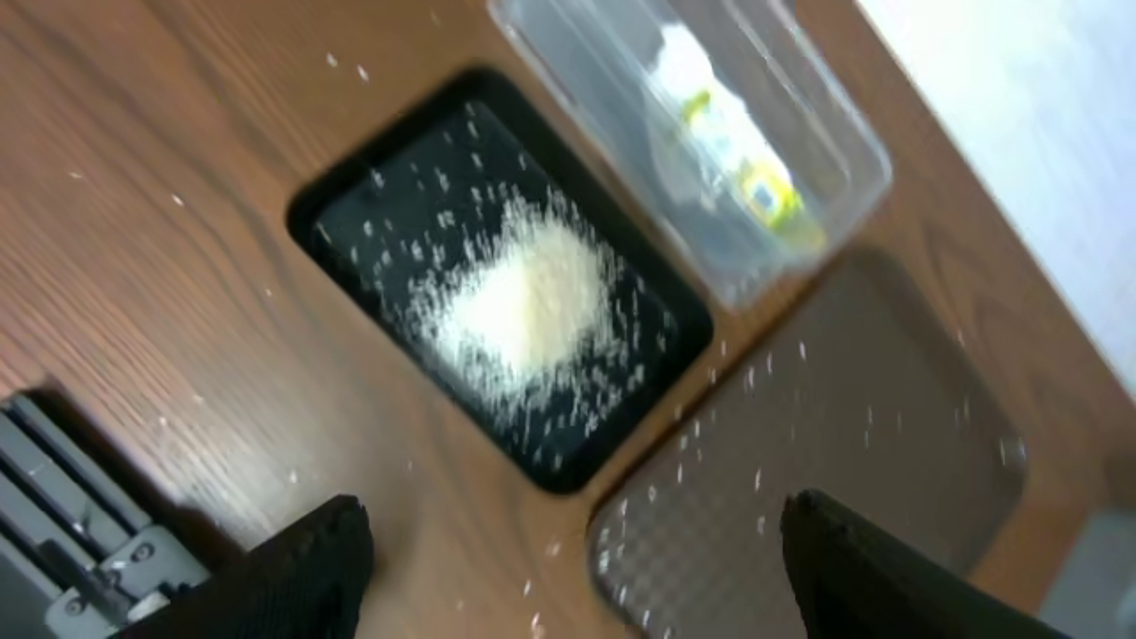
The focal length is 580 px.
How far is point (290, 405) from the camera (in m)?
0.38
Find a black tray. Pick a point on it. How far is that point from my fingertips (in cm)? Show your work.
Where the fingertips would meet: pixel (566, 524), depth ~ 9.5 cm
Black tray: pixel (471, 151), depth ~ 43.0 cm
Ahead = object depth - fingertip depth = 43.0 - 9.5 = 33.5 cm
Right of the fingertips ~ -7.5 cm
Down from the fingertips ~ -16.0 cm
Total distance = sqrt(ahead**2 + right**2 + down**2) = sqrt(33.5**2 + (-7.5)**2 + (-16.0)**2) = 37.9 cm
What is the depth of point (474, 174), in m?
0.43
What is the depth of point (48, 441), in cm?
32.4
